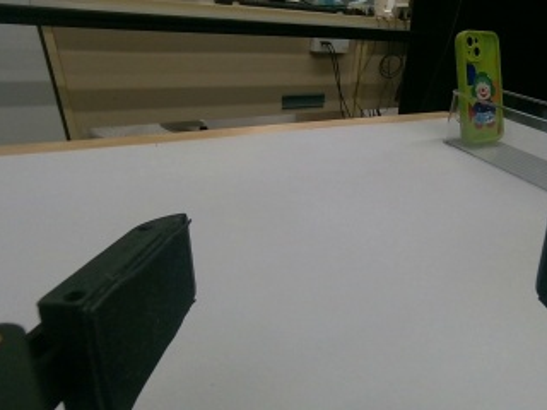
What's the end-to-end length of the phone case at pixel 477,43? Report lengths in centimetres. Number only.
15.6
